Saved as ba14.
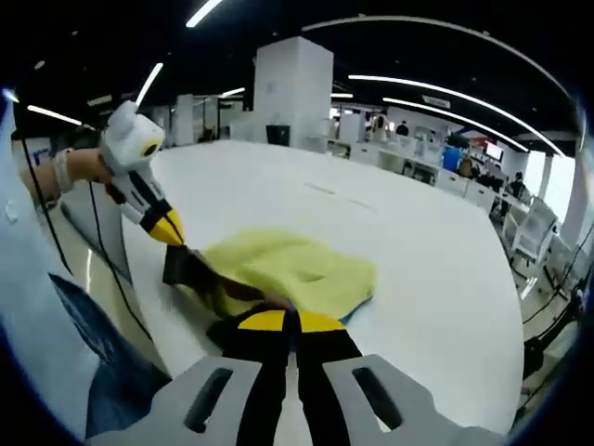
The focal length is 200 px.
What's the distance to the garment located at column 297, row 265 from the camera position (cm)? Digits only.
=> 27.0
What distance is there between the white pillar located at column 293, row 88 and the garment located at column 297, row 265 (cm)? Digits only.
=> 312.5
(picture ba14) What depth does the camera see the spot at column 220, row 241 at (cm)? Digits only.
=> 35.8
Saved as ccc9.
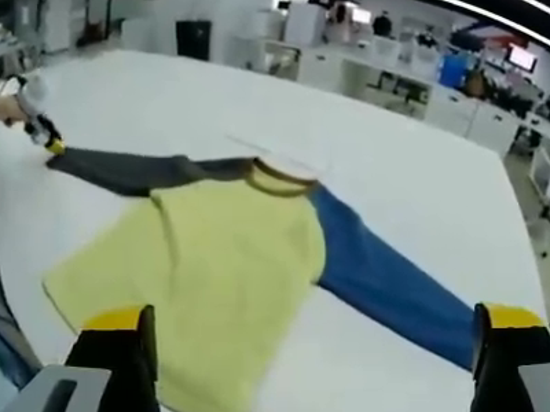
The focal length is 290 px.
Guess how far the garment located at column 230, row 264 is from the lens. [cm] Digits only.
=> 37.2
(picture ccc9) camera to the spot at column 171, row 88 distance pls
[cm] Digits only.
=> 95.5
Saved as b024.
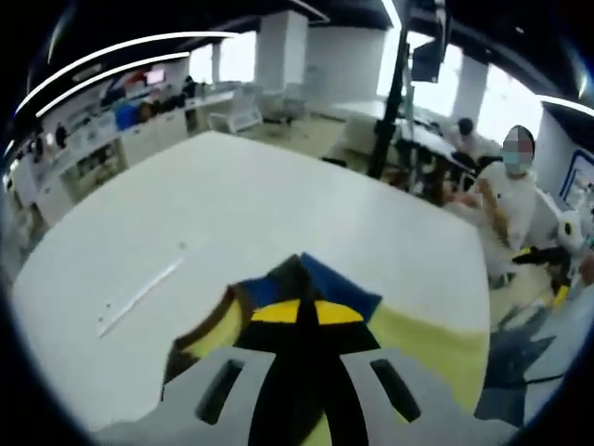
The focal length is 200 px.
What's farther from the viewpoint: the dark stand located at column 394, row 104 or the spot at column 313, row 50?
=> spot at column 313, row 50
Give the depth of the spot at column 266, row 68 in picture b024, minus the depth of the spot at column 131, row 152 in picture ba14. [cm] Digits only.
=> 296.6
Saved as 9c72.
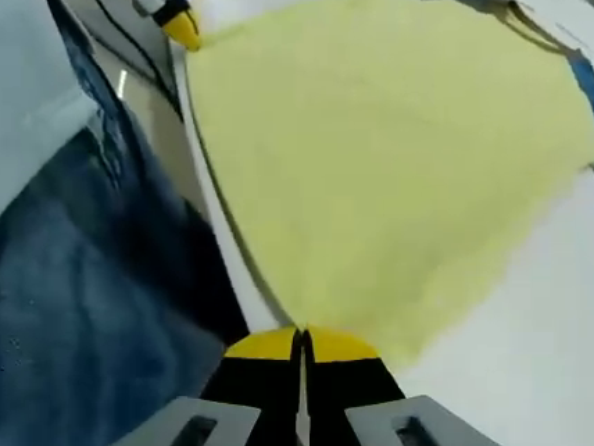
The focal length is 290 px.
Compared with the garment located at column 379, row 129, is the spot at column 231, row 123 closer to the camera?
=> no
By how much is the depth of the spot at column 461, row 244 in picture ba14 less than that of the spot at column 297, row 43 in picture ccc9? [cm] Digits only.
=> 195.9
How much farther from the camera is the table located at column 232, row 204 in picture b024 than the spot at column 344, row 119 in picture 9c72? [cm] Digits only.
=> 23.8
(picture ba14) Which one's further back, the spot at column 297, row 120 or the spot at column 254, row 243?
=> spot at column 297, row 120
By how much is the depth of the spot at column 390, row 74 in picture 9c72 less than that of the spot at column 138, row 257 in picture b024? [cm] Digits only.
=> 7.6
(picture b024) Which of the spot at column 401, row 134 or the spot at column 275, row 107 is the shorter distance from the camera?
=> spot at column 401, row 134
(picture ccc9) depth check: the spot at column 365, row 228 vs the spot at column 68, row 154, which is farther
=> spot at column 68, row 154
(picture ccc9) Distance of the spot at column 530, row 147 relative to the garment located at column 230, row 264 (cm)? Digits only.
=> 471.6
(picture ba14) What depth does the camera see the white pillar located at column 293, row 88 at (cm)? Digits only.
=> 254.0
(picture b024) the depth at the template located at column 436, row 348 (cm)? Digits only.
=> 19.8
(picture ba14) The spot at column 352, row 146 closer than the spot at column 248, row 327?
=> no
